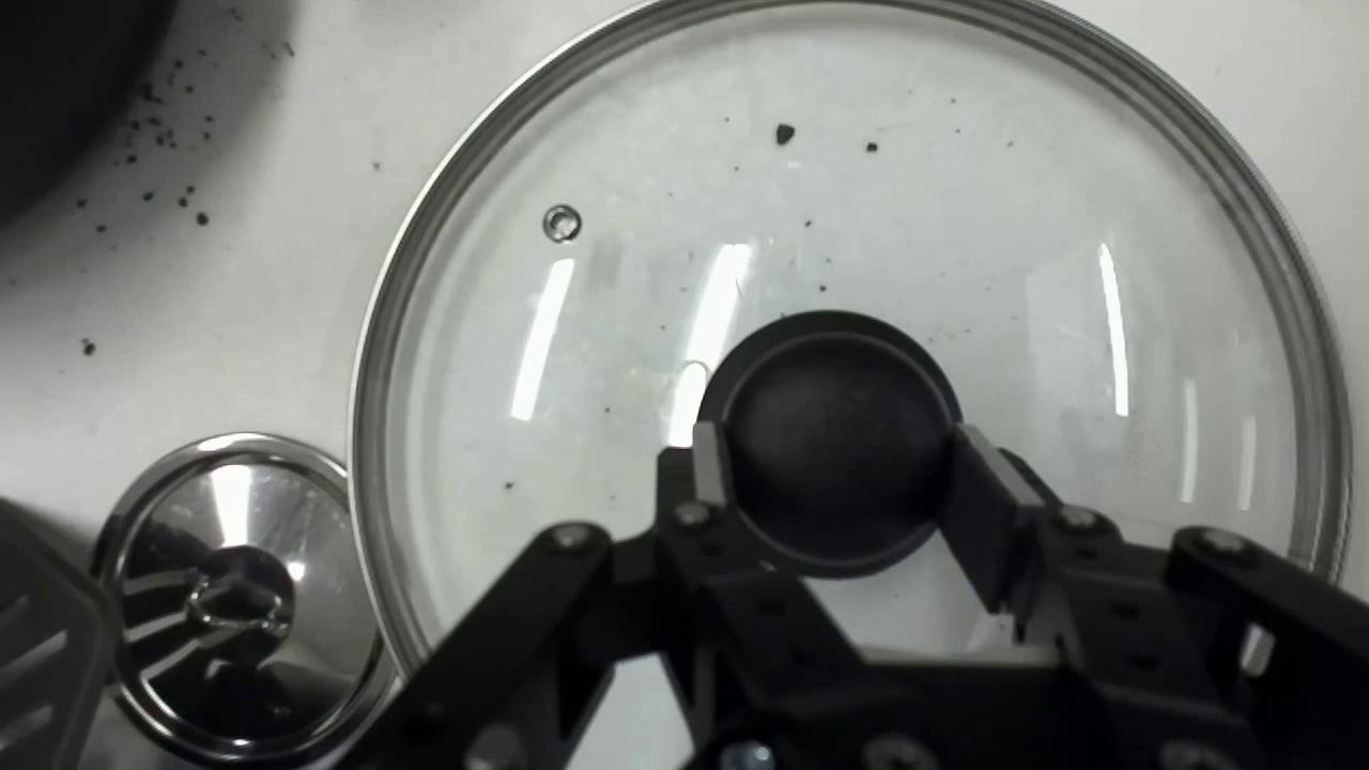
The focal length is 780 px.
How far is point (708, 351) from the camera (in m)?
0.217
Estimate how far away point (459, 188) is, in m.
0.222
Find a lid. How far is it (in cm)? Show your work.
Pixel: (924, 164)
Endpoints: (360, 353), (1302, 257)
Span in pixels = sqrt((1302 - 360)^2 + (353 - 257)^2) = 947 px
Physical span: about 24.5 cm
Distance = focal length * physical span / span in pixels = 780 * 24.5 / 947 = 20.2 cm
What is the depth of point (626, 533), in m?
0.218
